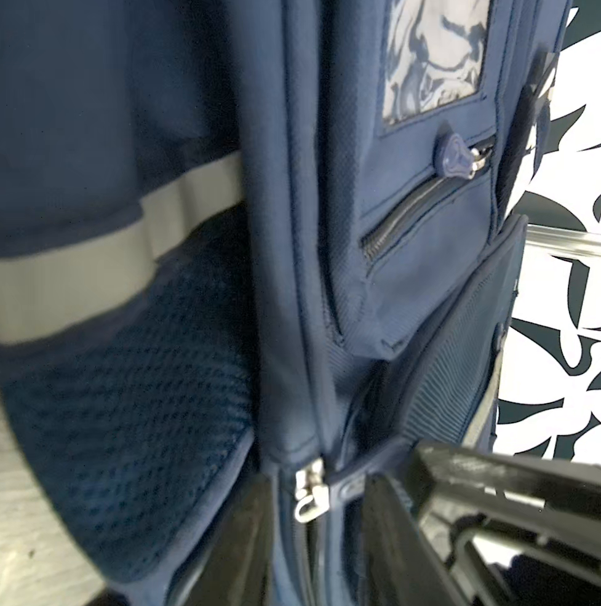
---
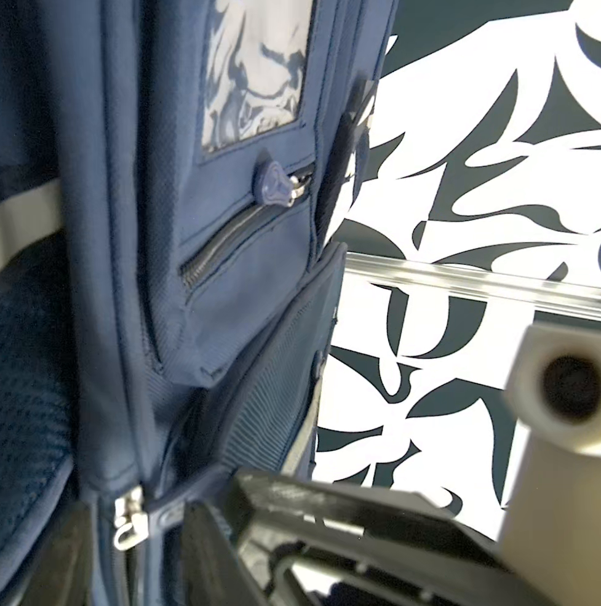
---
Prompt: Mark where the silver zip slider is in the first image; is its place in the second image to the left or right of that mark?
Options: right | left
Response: left

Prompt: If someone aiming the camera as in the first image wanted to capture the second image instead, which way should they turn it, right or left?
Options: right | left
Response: right

